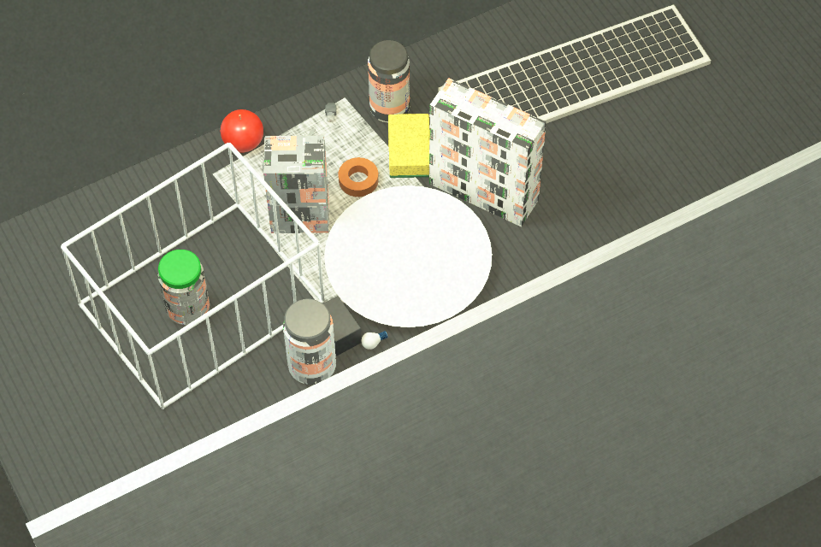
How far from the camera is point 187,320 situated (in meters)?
2.76

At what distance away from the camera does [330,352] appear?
2670 millimetres

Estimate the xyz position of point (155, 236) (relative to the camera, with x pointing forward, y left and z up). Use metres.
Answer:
(2.797, 0.389, 0.057)

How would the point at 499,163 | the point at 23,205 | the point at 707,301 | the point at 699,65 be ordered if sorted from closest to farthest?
the point at 707,301
the point at 499,163
the point at 699,65
the point at 23,205

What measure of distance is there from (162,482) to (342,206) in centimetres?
93.4

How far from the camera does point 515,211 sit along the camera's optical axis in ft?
9.32

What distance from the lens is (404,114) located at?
2.97 metres

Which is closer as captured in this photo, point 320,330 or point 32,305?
point 320,330

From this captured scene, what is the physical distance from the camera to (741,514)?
10.630 ft

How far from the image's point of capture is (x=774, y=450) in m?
3.06

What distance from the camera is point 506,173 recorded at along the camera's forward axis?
2772 mm

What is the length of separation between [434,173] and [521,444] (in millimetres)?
571

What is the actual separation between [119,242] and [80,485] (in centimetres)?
41.7

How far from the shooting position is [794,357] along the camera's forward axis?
275.3cm

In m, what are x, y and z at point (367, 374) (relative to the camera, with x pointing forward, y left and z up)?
(2.089, 0.049, -0.115)

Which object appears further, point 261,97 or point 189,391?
point 261,97

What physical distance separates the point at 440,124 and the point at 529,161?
148 millimetres
